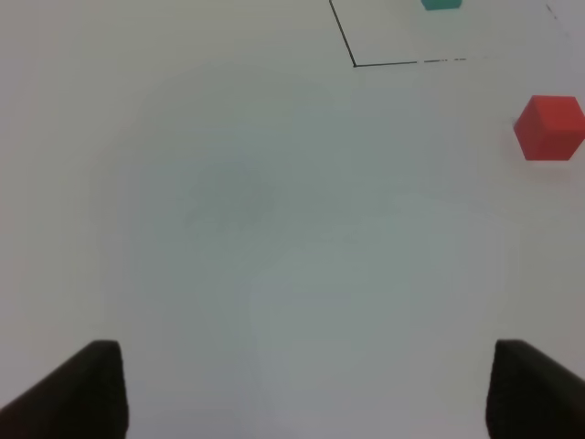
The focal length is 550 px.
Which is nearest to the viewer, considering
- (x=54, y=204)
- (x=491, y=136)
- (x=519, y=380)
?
(x=519, y=380)

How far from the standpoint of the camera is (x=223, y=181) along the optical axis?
1.182 ft

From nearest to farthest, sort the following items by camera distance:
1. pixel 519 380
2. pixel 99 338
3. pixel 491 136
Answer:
pixel 519 380, pixel 99 338, pixel 491 136

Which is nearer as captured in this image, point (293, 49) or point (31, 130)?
point (31, 130)

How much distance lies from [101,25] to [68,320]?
252mm

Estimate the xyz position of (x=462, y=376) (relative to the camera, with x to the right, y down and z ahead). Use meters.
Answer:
(0.088, 0.082, 0.300)

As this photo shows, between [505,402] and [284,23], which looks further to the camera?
[284,23]

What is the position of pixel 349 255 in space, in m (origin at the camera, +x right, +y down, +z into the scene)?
(0.032, 0.020, 0.336)

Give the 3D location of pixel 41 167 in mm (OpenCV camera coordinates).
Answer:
(-162, -35, 355)

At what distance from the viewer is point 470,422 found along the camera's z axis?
0.938ft

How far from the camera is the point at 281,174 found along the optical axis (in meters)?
0.37

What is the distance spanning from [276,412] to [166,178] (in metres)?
0.16

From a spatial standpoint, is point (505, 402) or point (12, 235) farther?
point (12, 235)

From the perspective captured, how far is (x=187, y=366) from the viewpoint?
0.953 feet

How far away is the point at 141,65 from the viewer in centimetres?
41.6

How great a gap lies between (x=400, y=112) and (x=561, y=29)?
0.19m

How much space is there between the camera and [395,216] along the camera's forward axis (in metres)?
0.36

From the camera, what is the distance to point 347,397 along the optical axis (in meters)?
0.29

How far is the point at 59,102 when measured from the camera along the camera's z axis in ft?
1.27

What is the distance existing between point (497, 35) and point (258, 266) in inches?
12.03

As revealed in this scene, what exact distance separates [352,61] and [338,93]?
0.04 m

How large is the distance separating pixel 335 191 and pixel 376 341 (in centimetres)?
10.4

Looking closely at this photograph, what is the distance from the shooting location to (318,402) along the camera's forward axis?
28.5 centimetres
